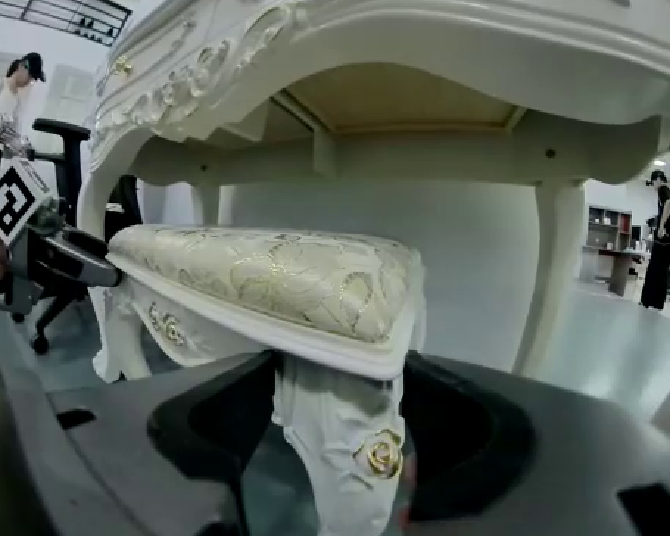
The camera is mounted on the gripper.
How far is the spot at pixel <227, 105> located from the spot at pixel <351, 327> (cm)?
17.8 centimetres

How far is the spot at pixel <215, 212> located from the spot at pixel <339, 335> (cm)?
72.9 centimetres

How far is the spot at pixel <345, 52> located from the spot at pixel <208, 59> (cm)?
12.1 centimetres

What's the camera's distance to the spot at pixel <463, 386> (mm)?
65 millimetres

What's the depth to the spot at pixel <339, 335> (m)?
0.091 metres

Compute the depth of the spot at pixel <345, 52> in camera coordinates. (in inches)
3.8 inches

